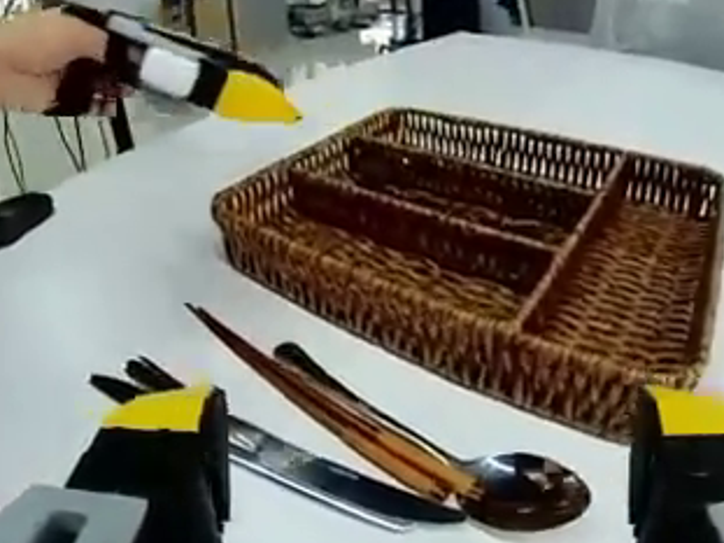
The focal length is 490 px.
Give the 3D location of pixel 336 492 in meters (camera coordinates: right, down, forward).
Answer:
(-0.015, 0.108, 0.223)

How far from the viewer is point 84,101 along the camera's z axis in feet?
0.909

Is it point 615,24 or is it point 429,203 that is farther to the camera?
point 615,24

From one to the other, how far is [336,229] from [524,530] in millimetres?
284

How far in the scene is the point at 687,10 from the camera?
0.835 metres

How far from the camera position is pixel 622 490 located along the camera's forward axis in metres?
0.201

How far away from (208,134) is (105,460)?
25.29 inches

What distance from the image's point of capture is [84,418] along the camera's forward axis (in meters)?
0.261

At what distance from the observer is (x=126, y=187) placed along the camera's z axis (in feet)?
1.767

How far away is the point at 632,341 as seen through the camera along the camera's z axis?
0.887 ft

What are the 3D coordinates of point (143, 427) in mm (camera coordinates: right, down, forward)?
(-47, 35, 94)

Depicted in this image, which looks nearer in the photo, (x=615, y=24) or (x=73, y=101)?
(x=73, y=101)

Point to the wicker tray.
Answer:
(469,308)

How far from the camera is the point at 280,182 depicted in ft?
1.394

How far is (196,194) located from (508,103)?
0.447 metres

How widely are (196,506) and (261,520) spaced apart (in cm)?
15.4

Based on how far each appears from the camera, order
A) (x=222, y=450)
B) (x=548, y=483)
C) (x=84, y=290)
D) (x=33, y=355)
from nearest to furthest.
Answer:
(x=222, y=450) < (x=548, y=483) < (x=33, y=355) < (x=84, y=290)

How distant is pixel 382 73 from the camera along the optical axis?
2.699ft
